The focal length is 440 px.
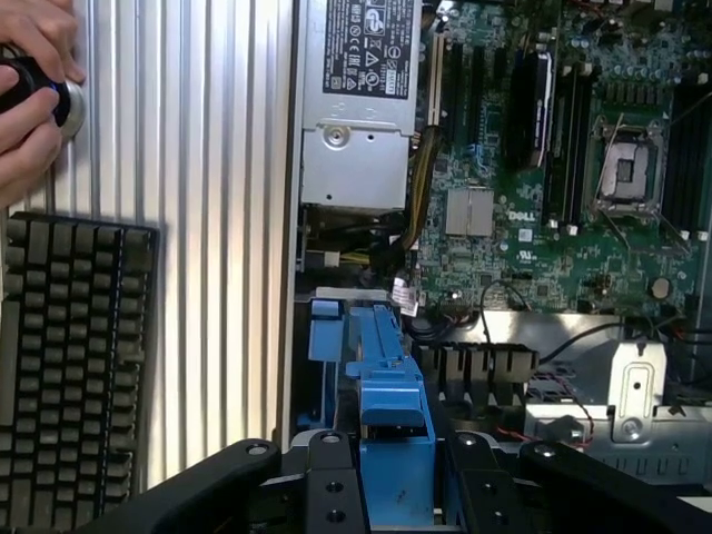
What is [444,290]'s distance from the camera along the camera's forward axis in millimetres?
424

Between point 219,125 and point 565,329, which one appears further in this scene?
point 565,329

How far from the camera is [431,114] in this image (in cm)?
39.3

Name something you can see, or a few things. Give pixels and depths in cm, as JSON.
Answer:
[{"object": "disk", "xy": [392, 407], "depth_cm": 11.9}, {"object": "keyboard", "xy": [72, 356], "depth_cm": 38.8}]

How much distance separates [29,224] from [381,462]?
0.404 m

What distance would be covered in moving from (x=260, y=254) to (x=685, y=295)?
1.424 ft

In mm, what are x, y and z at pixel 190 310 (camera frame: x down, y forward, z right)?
(38, 431, -162)

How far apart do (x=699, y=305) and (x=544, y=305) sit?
0.161 m

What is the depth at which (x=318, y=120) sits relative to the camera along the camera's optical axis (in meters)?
0.255

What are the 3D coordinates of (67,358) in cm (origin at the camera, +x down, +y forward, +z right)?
(7.9, 39.3, -26.1)

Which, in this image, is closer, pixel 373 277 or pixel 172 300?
pixel 373 277

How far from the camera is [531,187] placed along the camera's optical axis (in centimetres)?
42.2

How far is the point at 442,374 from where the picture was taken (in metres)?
0.355

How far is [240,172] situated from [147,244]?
0.109 metres

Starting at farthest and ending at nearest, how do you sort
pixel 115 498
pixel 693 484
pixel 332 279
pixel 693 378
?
pixel 693 378, pixel 115 498, pixel 693 484, pixel 332 279

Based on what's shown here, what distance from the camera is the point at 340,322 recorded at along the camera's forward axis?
28.0 cm

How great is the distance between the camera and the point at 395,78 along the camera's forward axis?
25.7cm

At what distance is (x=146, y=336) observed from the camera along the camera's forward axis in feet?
1.351
